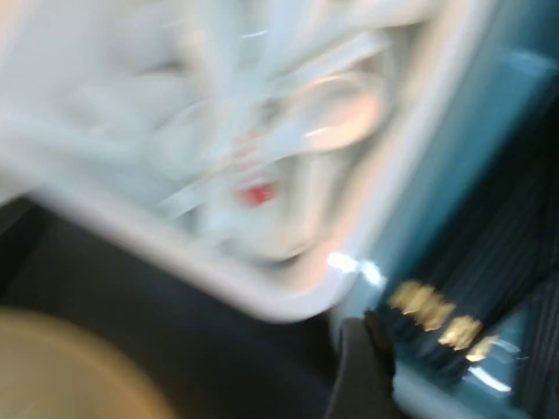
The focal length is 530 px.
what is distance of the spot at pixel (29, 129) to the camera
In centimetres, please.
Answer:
approx. 30.9 cm
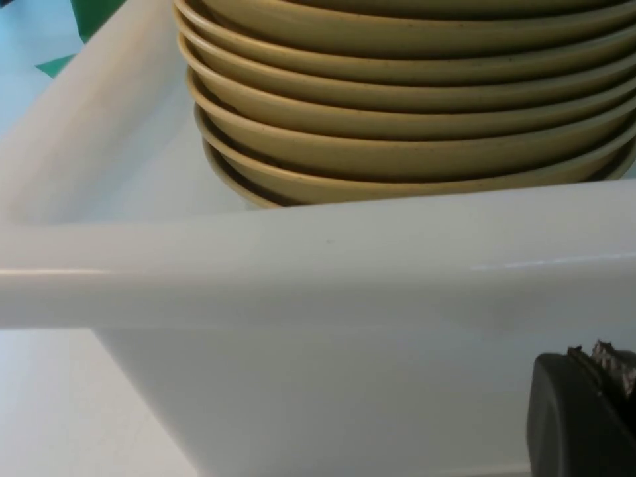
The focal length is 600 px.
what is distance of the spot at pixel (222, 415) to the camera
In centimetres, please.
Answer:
approx. 20.0 cm
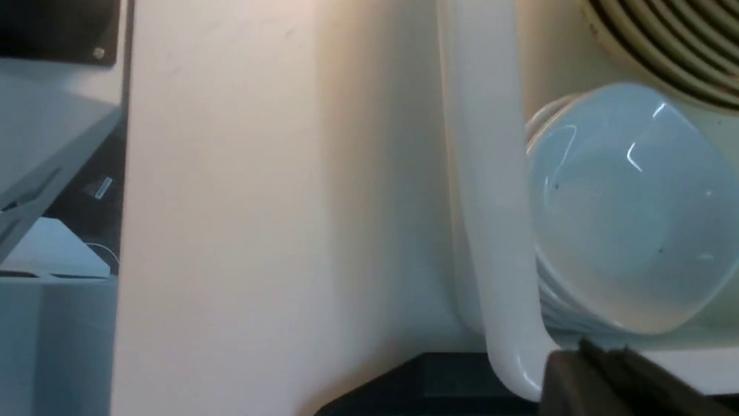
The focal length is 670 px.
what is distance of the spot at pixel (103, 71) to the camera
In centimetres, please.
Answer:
approx. 44.2 cm
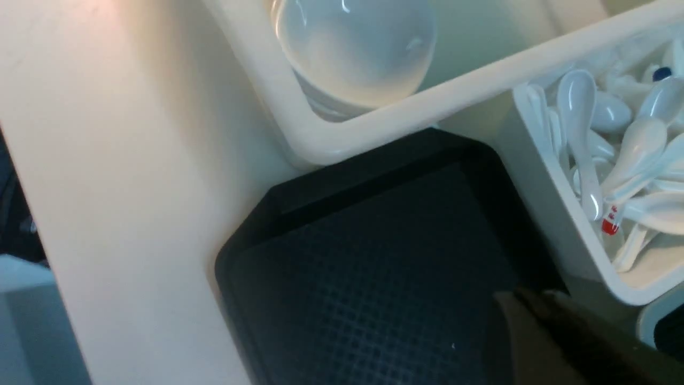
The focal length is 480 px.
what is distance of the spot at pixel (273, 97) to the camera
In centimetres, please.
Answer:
approx. 31.7 cm
